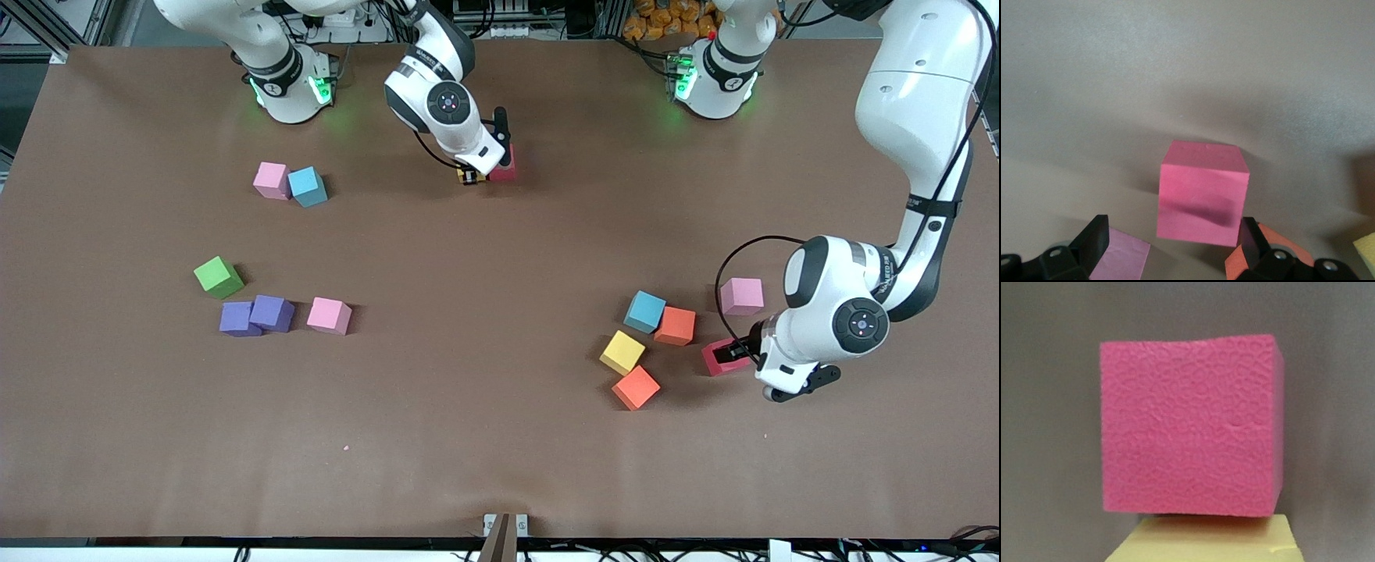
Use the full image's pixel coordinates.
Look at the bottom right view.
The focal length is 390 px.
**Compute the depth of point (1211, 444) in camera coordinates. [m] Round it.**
0.13

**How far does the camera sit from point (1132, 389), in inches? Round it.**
5

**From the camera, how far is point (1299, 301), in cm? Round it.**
17

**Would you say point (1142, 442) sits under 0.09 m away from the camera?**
No

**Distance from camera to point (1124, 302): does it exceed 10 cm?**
Yes

